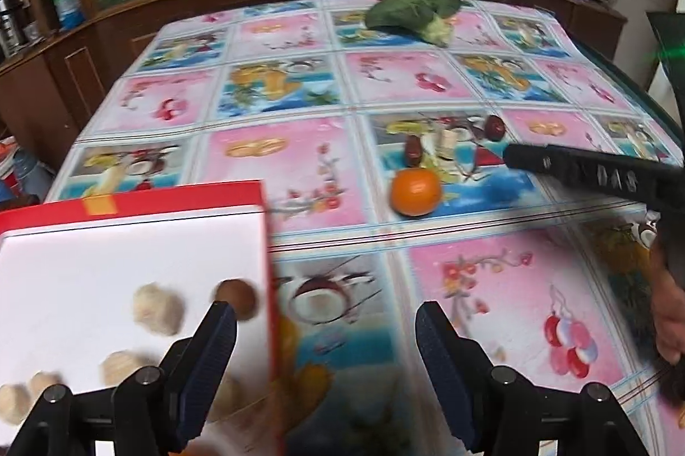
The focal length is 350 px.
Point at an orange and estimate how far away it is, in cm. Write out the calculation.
Position in the image: (415, 192)
Opposite edges: (389, 192), (442, 192)
Size in pixels = 442 - 389 = 53 px
Actual size ≈ 3.4 cm
Distance from the camera = focal length · actual size / size in pixels = 350 · 3.4 / 53 = 22.5 cm
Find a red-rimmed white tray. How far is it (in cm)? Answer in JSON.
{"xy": [50, 281], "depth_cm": 18.6}
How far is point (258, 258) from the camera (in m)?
0.204
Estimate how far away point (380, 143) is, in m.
0.279
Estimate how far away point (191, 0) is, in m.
1.007
